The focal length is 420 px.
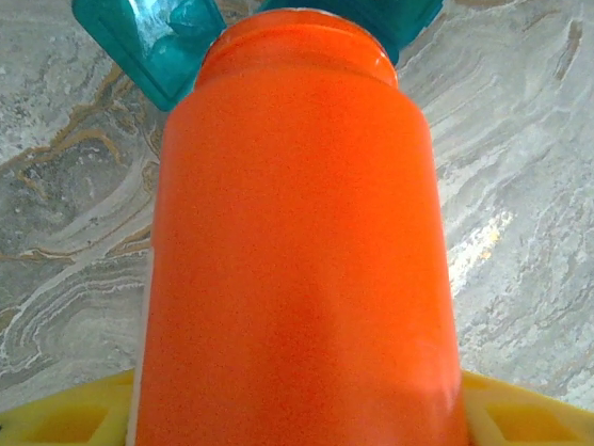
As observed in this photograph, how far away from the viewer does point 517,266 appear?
0.510 feet

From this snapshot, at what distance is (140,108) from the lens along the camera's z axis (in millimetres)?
131

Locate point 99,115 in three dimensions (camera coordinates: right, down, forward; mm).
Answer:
(-61, -33, 129)

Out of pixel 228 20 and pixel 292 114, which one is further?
pixel 228 20

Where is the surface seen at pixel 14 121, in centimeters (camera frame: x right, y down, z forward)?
(-8.5, -3.1, 12.5)

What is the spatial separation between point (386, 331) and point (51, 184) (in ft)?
0.375

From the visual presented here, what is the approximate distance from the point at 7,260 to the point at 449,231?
0.145 m

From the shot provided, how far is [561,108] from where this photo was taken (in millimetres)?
159

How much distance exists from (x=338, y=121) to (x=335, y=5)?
0.070 metres

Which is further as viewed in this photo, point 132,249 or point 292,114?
point 132,249

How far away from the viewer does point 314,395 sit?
0.172 feet

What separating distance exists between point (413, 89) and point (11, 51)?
0.424 ft

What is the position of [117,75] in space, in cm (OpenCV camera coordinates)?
(-5.6, -4.6, 13.0)

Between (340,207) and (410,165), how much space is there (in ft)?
0.057

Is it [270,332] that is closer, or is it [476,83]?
[270,332]

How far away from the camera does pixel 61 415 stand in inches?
2.56

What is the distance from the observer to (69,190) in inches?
5.01

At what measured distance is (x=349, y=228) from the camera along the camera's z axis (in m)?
0.060

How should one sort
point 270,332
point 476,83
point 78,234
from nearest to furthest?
point 270,332 < point 78,234 < point 476,83

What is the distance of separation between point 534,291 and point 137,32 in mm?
157

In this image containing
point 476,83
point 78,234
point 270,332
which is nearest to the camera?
point 270,332

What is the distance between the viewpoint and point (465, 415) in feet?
0.211

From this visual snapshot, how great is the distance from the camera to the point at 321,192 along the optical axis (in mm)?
61
